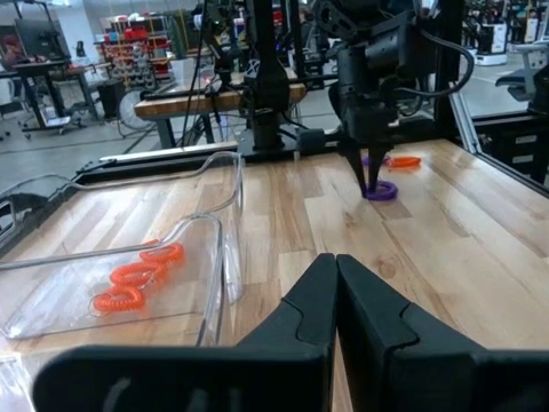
Estimate the camera's range to the spot at column 538, row 330. Reply in plain English.

Looking through the camera, the spot at column 538, row 330 is about 0.27 m away.

Estimate the camera's range to the spot at column 81, row 94. Reply in plain English.

Looking through the camera, the spot at column 81, row 94 is about 4.27 m away.

Estimate the camera's range to the spot at column 79, row 383. Reply in plain English.

Looking through the camera, the spot at column 79, row 383 is about 0.04 m away.

Estimate the camera's range to the spot at column 462, row 302. Reply in plain English.

Looking through the camera, the spot at column 462, row 302 is about 0.31 m away.

Estimate the camera's range to the spot at column 104, row 48. Reply in plain English.

Looking through the camera, the spot at column 104, row 48 is about 3.42 m away.

